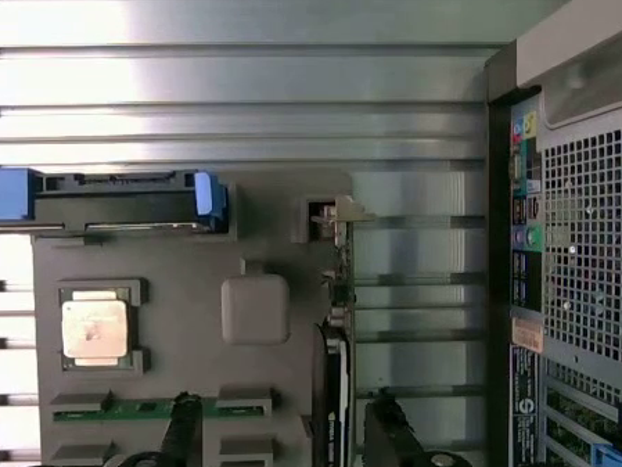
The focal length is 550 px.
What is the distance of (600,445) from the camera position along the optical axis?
0.895ft

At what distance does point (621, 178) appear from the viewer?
10.57 inches

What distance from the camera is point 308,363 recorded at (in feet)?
1.222

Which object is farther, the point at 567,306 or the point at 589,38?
the point at 567,306

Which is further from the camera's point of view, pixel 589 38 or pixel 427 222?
pixel 427 222

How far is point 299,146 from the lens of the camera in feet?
1.240

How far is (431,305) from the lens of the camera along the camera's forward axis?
0.388 metres

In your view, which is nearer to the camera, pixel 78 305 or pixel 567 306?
pixel 567 306

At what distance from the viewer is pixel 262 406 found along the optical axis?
0.345 meters

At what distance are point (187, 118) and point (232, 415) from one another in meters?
0.200

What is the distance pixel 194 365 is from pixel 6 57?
249 millimetres

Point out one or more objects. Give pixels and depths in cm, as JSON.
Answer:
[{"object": "gpu", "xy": [331, 397], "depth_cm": 29.9}]

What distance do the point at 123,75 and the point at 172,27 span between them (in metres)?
0.047

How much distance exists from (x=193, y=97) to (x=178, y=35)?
0.044 meters

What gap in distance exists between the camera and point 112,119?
0.365 m

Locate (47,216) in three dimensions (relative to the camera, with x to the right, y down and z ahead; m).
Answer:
(-0.107, -0.007, 0.212)

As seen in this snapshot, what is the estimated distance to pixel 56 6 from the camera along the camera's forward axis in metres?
0.362

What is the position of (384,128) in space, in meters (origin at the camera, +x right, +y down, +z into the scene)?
(0.050, -0.072, 0.384)
